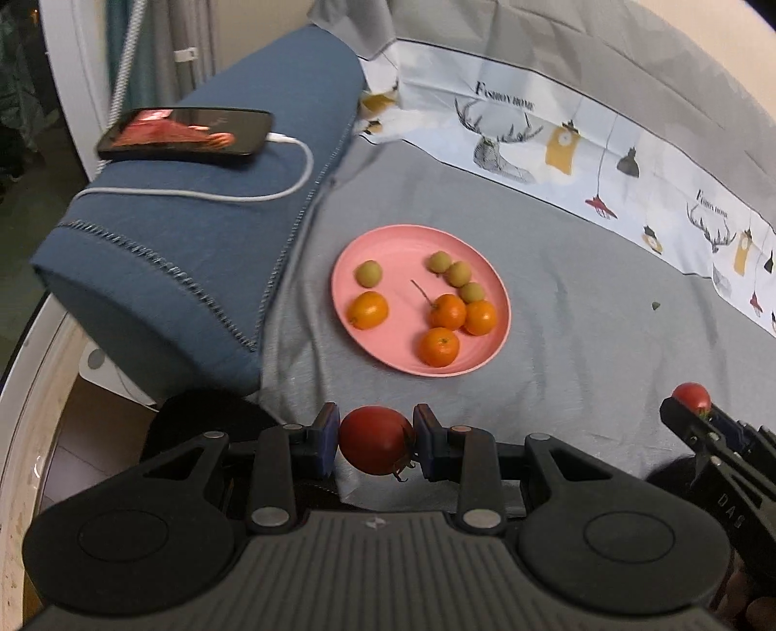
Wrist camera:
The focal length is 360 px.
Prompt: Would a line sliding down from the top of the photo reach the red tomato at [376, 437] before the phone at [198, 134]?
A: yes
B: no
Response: B

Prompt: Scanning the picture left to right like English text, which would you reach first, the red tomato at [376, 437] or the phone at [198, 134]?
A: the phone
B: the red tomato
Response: A

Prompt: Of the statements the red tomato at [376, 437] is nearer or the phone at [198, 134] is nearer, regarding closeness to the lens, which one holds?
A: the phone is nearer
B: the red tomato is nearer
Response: B

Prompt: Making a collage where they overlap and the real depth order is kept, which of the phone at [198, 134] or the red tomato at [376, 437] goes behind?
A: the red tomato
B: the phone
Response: B

